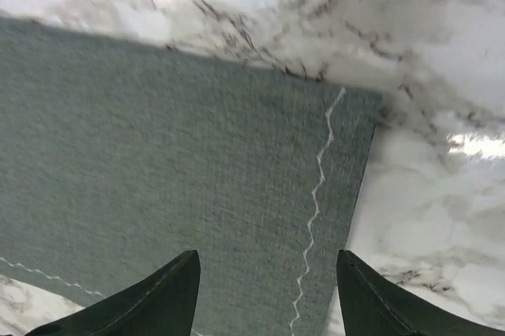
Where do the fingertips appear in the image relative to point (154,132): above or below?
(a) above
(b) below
(b)
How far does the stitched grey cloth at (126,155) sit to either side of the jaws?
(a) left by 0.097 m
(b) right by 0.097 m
(a)
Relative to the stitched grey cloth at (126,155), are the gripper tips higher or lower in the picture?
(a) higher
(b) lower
(b)
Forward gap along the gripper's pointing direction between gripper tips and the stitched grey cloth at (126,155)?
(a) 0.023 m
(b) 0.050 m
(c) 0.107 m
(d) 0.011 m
(c)
